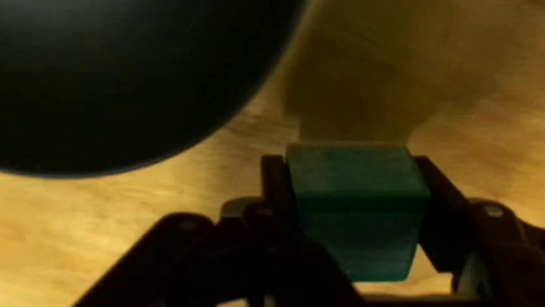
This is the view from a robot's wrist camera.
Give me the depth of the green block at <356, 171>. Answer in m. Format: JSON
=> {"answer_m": 0.148}
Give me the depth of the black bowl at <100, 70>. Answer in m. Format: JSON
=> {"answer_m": 0.176}
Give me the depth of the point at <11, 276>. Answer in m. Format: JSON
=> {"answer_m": 0.275}
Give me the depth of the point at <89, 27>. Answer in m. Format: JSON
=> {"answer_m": 0.182}
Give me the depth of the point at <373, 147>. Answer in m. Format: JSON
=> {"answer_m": 0.161}
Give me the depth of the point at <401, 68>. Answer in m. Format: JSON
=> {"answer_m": 0.186}
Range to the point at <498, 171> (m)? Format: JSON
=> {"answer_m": 0.204}
